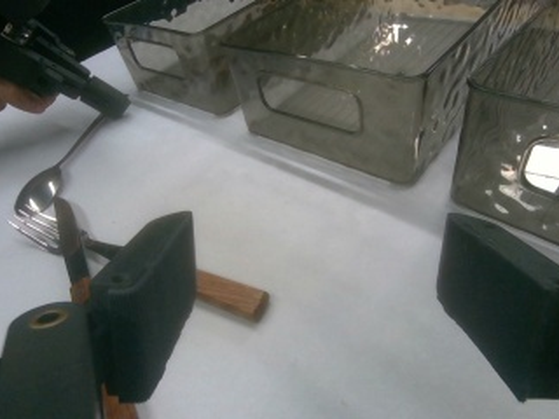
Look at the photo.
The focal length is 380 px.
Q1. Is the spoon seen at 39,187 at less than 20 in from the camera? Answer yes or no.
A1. Yes

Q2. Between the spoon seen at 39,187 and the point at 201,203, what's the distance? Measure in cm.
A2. 15.7 cm

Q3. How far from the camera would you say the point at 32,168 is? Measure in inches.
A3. 13.6 in

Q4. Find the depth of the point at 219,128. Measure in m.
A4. 0.337 m

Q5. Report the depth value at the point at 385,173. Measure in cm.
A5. 24.4 cm

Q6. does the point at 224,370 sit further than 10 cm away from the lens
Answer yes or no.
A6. Yes

